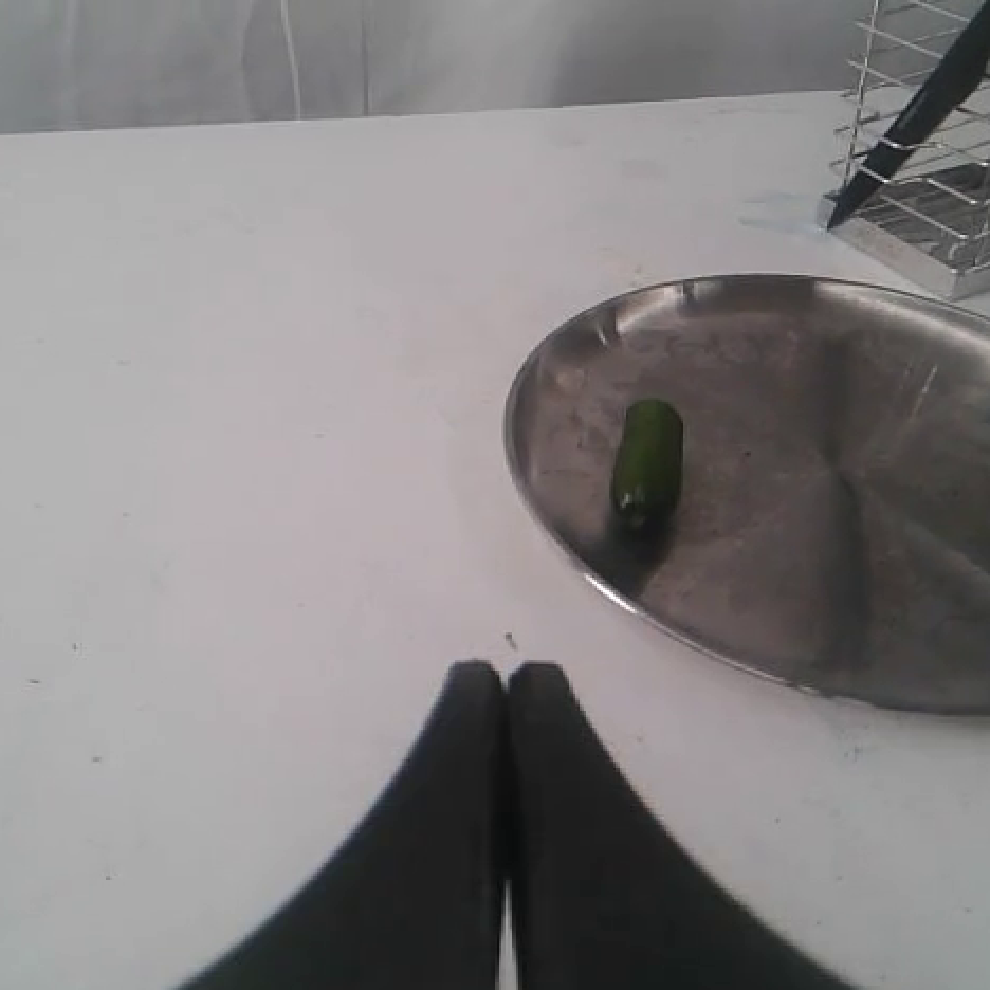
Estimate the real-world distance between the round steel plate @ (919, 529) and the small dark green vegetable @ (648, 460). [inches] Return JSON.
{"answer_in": 3.9}

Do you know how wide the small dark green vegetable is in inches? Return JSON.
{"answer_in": 0.9}

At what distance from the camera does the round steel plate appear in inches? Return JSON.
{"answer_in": 14.6}

